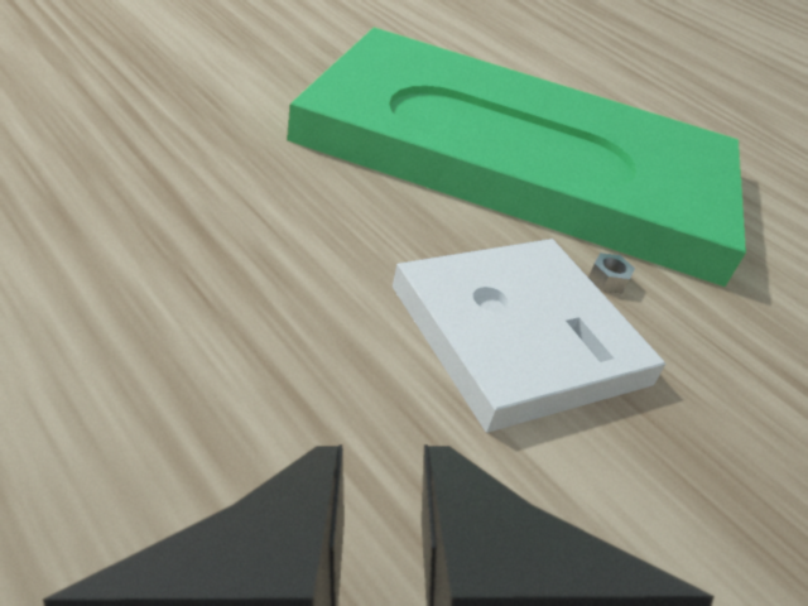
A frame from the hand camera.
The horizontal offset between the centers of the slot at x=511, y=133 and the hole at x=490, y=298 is 9.6 centimetres.
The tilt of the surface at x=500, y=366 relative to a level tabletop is 0°.
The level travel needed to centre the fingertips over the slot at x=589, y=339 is 10.2 centimetres.
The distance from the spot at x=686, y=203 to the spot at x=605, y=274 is 5.2 centimetres.
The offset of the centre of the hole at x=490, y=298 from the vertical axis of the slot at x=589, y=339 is 3.1 centimetres.
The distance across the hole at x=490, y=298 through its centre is 1.1 centimetres.
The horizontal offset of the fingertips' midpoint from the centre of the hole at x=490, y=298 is 9.8 centimetres.
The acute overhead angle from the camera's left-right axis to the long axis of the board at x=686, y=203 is 18°.
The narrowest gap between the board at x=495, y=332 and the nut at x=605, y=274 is 1.0 centimetres.
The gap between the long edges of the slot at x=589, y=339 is 0.6 centimetres.
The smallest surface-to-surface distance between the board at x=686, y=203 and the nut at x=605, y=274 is 1.3 centimetres.
